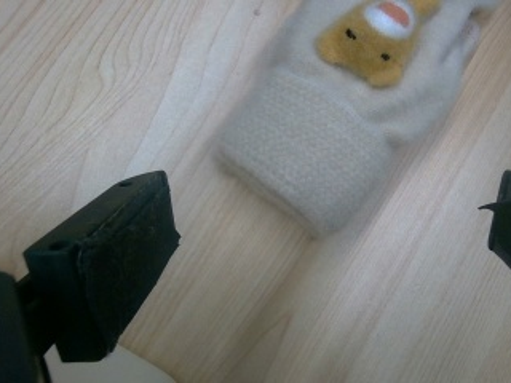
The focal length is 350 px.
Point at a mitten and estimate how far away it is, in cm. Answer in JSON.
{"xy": [329, 152], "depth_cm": 15.3}
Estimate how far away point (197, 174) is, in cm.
18.4
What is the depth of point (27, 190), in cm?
17.3
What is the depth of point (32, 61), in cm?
18.4
